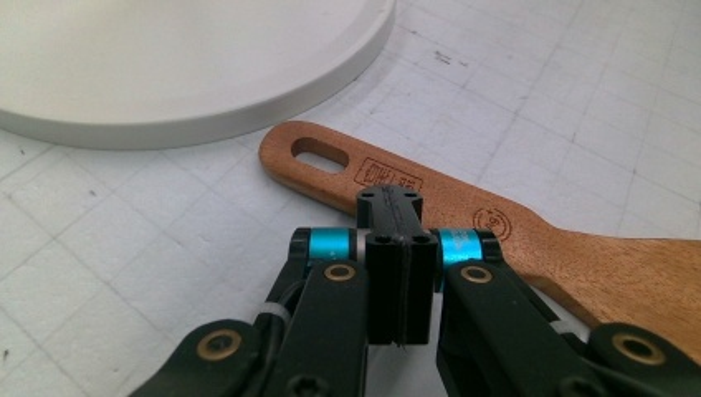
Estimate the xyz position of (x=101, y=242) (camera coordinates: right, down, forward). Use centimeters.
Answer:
(-7.4, 1.3, 10.6)

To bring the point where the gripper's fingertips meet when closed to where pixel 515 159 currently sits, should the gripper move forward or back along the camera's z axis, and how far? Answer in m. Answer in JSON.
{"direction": "forward", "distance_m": 0.021}

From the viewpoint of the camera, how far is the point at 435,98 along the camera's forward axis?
14.8cm

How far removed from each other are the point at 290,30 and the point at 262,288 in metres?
0.104

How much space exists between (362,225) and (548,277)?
0.051m

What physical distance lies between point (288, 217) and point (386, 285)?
52 millimetres

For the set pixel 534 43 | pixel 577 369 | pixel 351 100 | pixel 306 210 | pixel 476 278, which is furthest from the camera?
pixel 534 43

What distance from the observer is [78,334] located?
93 mm

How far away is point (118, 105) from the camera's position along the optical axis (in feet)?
0.386

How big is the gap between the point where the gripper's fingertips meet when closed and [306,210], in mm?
24

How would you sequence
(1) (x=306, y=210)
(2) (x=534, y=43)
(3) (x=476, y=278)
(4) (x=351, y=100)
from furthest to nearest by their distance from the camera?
1. (2) (x=534, y=43)
2. (4) (x=351, y=100)
3. (1) (x=306, y=210)
4. (3) (x=476, y=278)

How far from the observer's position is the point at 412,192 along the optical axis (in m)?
0.093

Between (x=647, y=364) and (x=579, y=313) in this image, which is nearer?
(x=647, y=364)

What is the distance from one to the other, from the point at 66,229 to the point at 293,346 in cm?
9.7

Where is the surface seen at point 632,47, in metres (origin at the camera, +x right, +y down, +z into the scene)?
(0.141, -0.076, 0.179)

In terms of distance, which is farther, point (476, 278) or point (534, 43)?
point (534, 43)

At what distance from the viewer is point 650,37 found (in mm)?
184

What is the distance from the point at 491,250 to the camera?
76mm

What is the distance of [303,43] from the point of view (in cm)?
14.2

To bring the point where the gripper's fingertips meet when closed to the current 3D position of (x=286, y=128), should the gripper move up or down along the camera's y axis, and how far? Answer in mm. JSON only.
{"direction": "up", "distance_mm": 32}

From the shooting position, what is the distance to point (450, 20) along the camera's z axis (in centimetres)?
17.8

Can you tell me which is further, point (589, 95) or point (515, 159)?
point (589, 95)

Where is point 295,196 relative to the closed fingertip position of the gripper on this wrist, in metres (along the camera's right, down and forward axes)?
(-0.028, -0.008, 0.006)

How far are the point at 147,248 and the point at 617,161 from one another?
0.170 meters

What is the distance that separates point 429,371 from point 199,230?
0.078m

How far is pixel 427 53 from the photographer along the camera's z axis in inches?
6.41

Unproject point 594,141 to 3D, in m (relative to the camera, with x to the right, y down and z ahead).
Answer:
(0.098, -0.023, 0.143)
